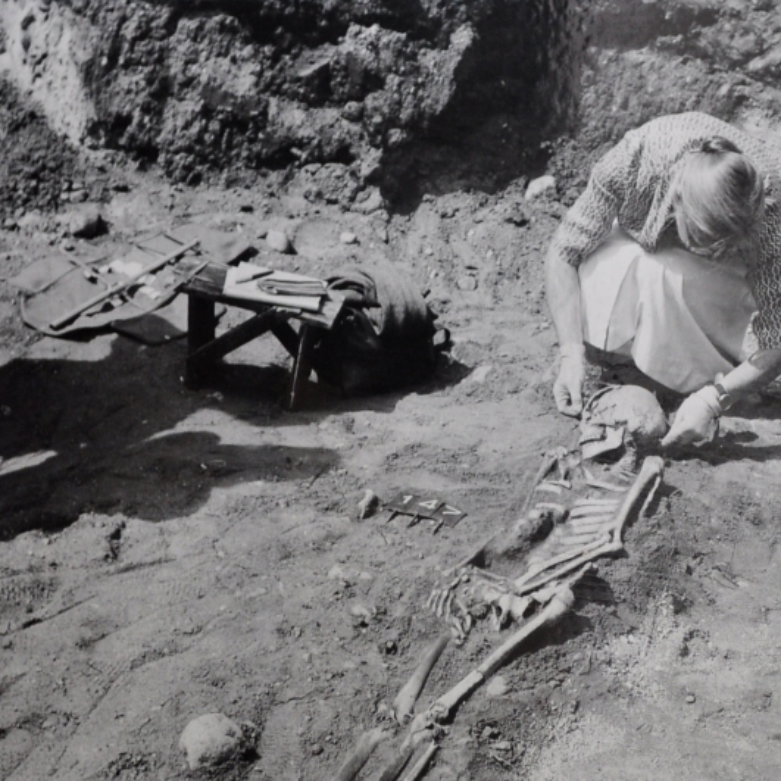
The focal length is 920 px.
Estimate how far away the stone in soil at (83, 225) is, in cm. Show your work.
Edge pixels: (65, 223), (107, 223)
Physical size ≈ 25.2 cm
Size in the image = 107 − 65 = 42 px
Depth = focal length × physical size ÷ size in the image = 920 × 25.2 ÷ 42 = 552.0 cm
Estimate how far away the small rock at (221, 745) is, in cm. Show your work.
Edge pixels: (178, 742), (255, 742)
Physical size ≈ 22.8 cm
Size in the image = 255 − 178 = 77 px
Depth = focal length × physical size ÷ size in the image = 920 × 22.8 ÷ 77 = 272.4 cm
